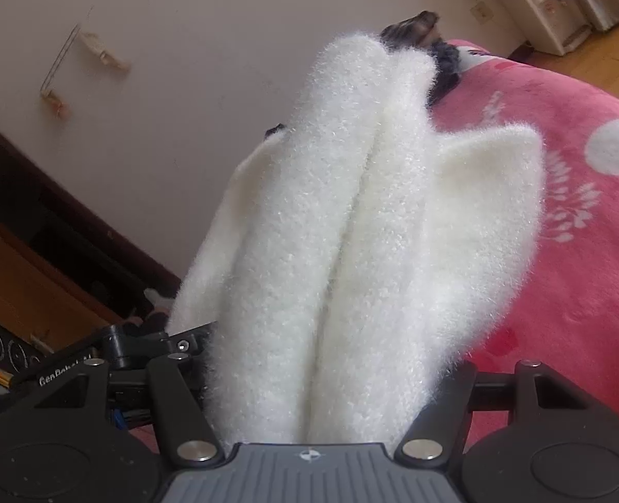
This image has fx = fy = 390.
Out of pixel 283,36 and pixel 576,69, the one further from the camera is pixel 283,36.
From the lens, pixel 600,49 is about 109.9 centimetres away.
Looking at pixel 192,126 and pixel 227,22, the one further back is pixel 192,126.
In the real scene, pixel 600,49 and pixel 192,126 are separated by 192.3 centimetres, point to point.
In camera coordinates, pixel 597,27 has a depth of 111.8 centimetres.
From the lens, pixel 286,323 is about 8.4 centimetres away.
